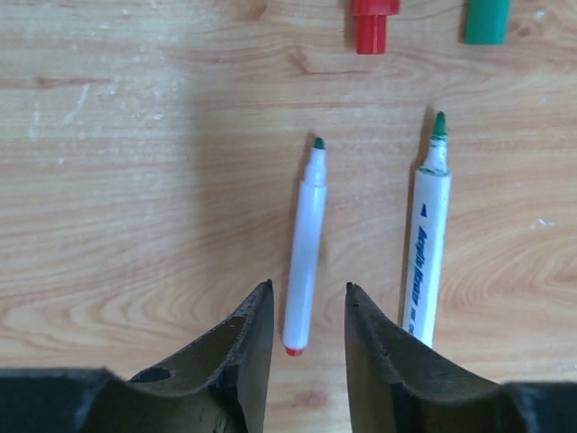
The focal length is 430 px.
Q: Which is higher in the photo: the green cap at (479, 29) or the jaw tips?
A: the green cap at (479, 29)
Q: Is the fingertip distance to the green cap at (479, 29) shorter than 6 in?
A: yep
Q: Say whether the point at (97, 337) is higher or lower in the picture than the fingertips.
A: lower
